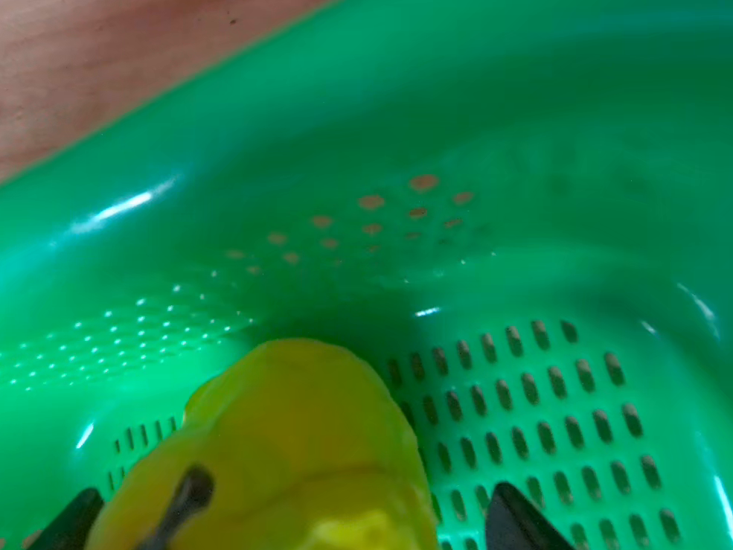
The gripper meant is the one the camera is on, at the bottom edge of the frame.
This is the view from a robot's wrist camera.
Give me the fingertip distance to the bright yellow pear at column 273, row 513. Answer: Approx. 0.012 meters.
